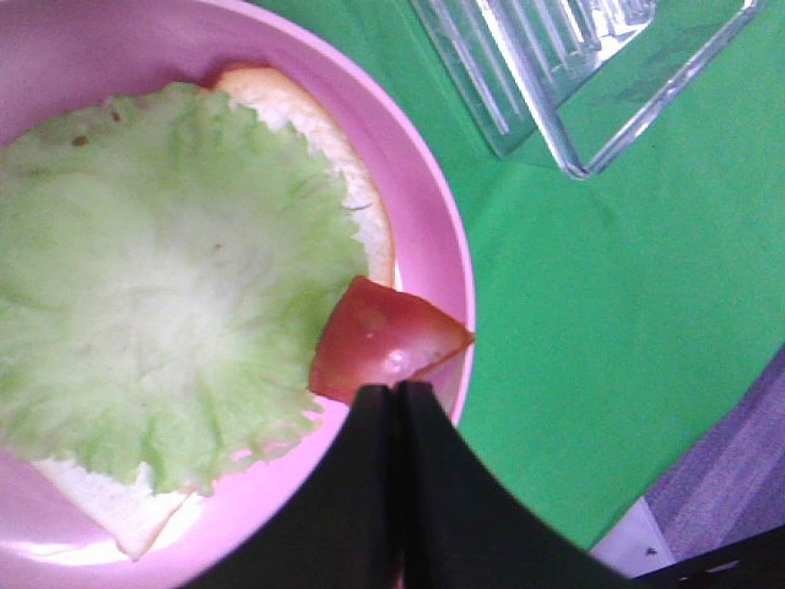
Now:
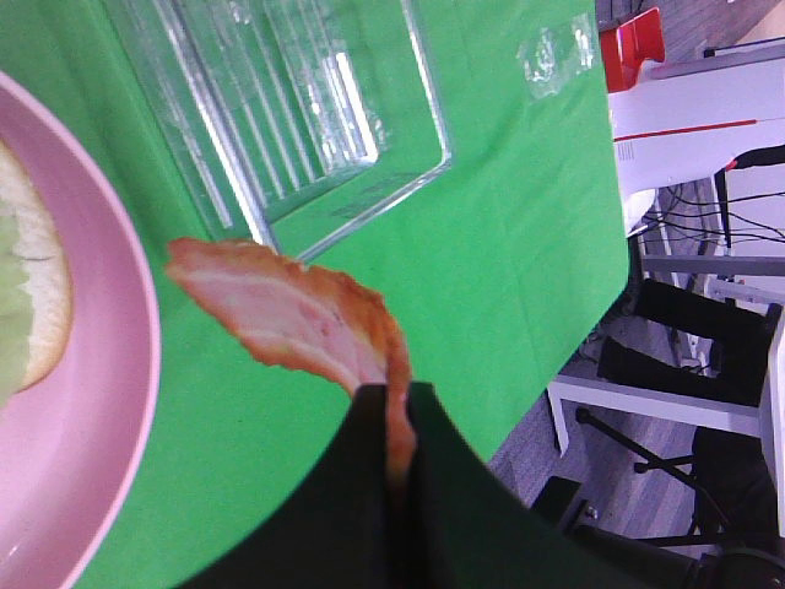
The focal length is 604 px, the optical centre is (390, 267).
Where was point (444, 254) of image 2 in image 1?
[735, 110]
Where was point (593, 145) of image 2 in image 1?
out of view
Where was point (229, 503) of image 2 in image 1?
[533, 396]
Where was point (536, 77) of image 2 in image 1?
out of view
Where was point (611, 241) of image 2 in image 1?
out of view
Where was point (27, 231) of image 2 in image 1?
[349, 183]
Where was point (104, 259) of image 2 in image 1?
[411, 195]
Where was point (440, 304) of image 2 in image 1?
[732, 170]
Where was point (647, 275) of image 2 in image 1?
out of view
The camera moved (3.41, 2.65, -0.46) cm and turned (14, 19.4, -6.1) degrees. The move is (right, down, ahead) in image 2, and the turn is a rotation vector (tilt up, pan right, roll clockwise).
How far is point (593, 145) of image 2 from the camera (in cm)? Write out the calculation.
Match in image 1: out of view, so can't triangulate
Depth: about 56.6 cm
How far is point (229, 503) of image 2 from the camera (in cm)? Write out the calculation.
Match in image 1: (533, 396)
Lens distortion: small
Without the rotation = (533, 396) rotated by (-14, -19.4, 6.1) degrees = (304, 564)
Shift in x = 304 - 229 = 75 px
Pixels from centre = 304 - 390 = -86 px
Depth = (focal length * move right - pixels from centre * move ahead) / shift = (604 * 3.41 - (-86) * (-0.46)) / 75 = (2059.64 - 39.56) / 75 = 2020.08 / 75 = 26.9 cm
